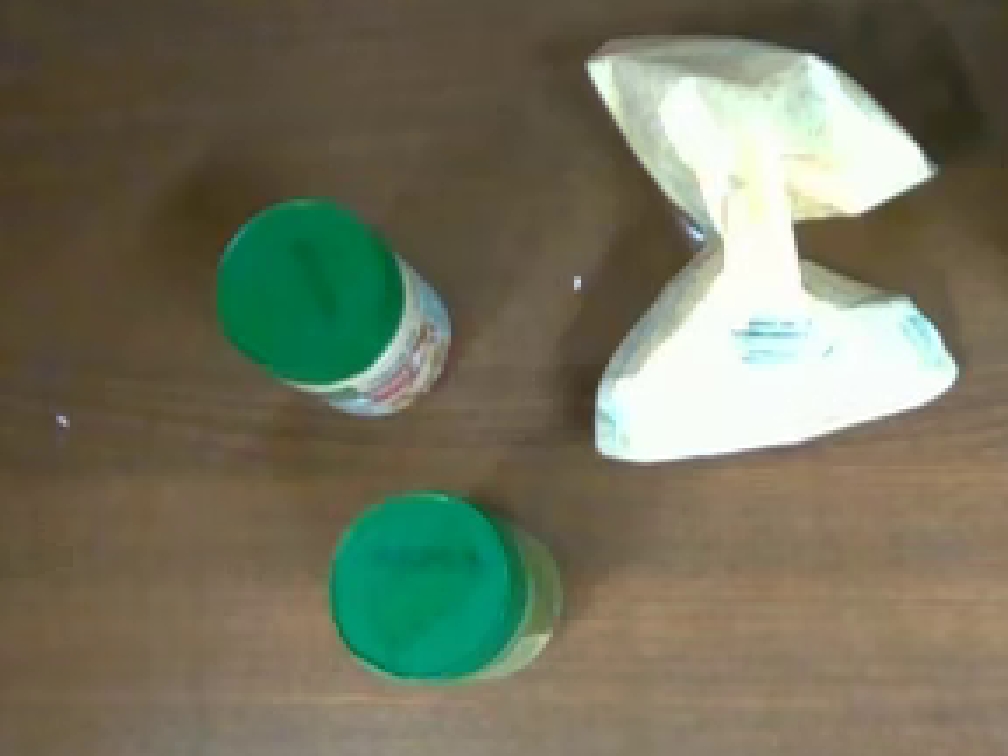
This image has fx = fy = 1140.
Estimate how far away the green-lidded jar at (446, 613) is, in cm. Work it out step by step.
Real size ~ 6.3 cm
Edge pixels: (446, 495), (446, 680)
Apparent size = 680 - 495 = 185 px
Depth = focal length * real size / apparent size = 1140 * 6.3 / 185 = 38.8 cm
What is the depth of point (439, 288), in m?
0.500
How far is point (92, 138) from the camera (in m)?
0.539
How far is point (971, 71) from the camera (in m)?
0.482
